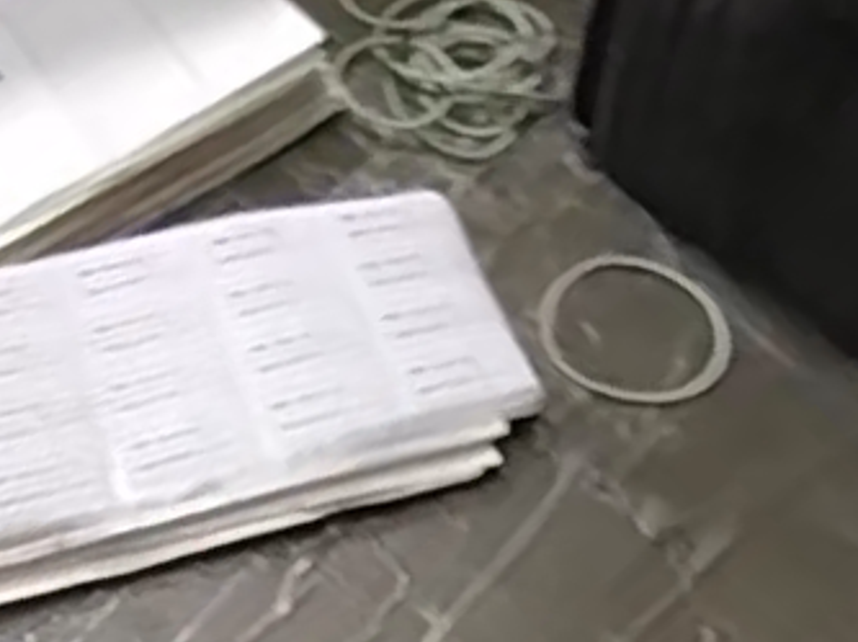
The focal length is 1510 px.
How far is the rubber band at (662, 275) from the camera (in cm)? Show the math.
Endpoints: (536, 331), (731, 331)
Actual size: about 6.1 cm
Size in pixels = 731 - 536 = 195 px
Depth = focal length * actual size / size in pixels = 1510 * 6.1 / 195 = 47.2 cm
